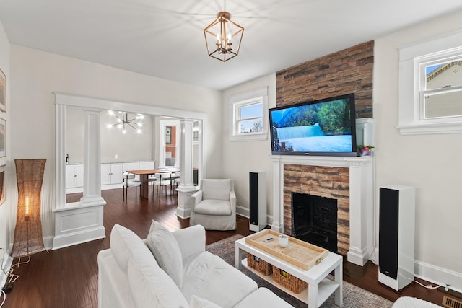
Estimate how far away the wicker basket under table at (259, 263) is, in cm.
224.9
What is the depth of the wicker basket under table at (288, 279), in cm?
196.0
